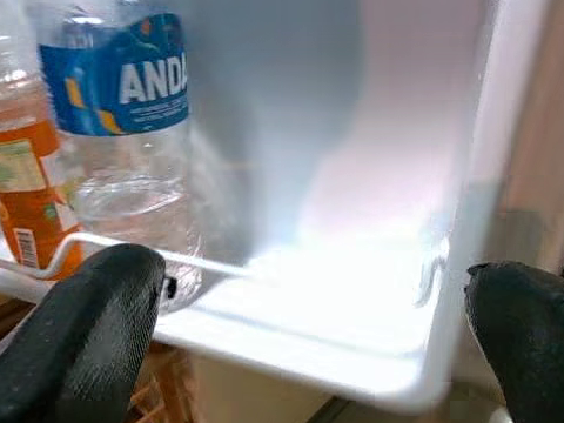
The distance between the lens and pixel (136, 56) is 214 millimetres.
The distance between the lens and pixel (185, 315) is 272 millimetres.
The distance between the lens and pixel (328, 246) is 297 millimetres.
